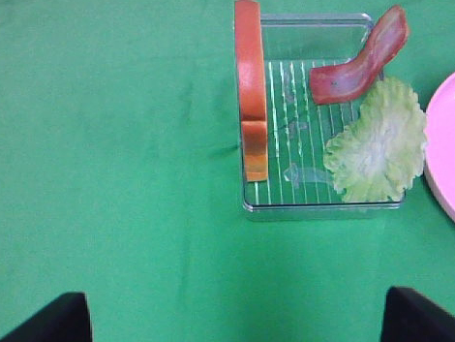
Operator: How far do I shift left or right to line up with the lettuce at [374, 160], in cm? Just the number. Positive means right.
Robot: 12.7
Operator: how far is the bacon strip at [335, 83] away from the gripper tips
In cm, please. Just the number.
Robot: 40.0
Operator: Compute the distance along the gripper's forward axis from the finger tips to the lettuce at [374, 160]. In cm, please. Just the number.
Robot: 30.5
